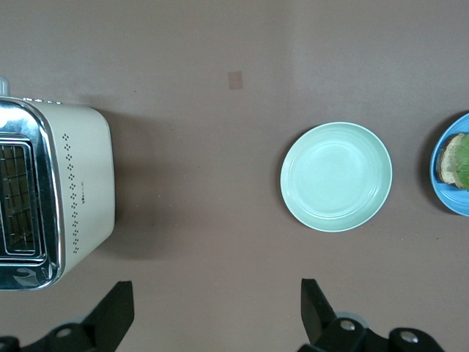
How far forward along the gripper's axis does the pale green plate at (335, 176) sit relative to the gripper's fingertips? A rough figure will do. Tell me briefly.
That'd be 14 in.

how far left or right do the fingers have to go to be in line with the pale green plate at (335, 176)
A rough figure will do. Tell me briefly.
About 7 in right.

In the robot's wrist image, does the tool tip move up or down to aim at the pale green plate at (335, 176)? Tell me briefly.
Should be up.

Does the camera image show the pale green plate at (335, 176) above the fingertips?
Yes.

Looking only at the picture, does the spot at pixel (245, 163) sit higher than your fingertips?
Yes.

